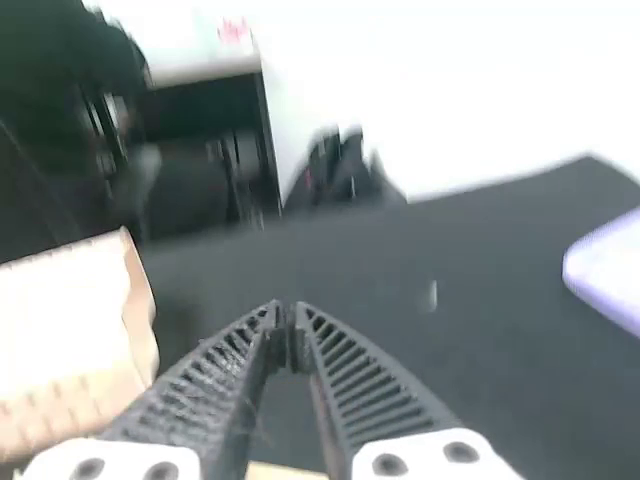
Operator: Estimate how far from the lens the spot at pixel 565,320 is. [centimeters] Spell it out.
Robot: thirty-four centimetres
Operator: Can you tell me whether the spot at pixel 68,412 or the spot at pixel 91,459 is closer to the camera?
Robot: the spot at pixel 91,459
Operator: So how far away from us is the spot at pixel 346,92 in this picture (centimeters)? Spell it out.
Robot: one hundred twenty-three centimetres
Operator: I want to know how far the spot at pixel 190,405 is from the camera. [centimeters] Spell it out.
Robot: nine centimetres
Operator: Give the 3D distance separating the spot at pixel 190,405 and the spot at pixel 68,412. [centimeters] Spell it out.
Robot: twenty-eight centimetres
